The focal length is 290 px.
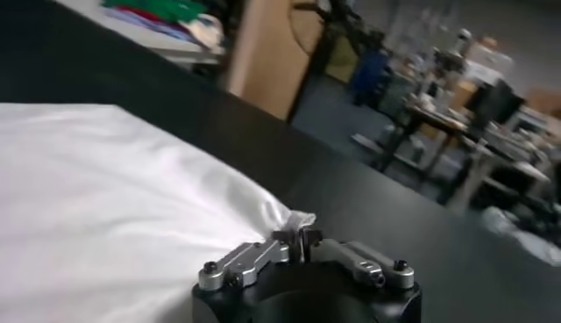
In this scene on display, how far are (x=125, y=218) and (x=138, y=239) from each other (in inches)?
0.95

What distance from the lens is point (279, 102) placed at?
1.90 m

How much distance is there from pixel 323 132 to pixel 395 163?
91.8cm

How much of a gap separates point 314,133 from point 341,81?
3.90 m

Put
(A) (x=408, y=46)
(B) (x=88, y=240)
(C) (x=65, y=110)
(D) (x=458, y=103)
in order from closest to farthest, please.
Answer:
(B) (x=88, y=240)
(C) (x=65, y=110)
(D) (x=458, y=103)
(A) (x=408, y=46)

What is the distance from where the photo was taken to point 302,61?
1774 mm

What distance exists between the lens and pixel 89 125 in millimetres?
303

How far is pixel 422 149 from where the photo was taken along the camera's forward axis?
137.13 inches

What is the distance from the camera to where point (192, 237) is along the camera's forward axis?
251 millimetres

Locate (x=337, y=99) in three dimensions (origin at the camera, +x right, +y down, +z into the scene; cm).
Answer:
(102.5, -121.2, 528.7)

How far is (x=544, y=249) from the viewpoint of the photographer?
208.6cm

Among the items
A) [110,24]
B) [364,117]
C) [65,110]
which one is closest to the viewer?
[65,110]

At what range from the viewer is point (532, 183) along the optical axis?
119.47 inches

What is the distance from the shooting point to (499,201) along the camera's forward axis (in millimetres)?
3241

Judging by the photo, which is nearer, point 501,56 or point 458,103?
point 458,103

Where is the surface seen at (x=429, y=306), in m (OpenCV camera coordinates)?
(0.139, 0.133, 0.270)

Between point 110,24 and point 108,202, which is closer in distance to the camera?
point 108,202

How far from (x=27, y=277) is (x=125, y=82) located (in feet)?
1.20

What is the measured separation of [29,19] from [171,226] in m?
0.59

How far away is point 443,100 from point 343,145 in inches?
60.16

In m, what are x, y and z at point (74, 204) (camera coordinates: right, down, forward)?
(-0.156, 0.029, 0.214)

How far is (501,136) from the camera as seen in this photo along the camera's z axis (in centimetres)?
282.1

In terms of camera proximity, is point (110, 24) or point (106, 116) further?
point (110, 24)
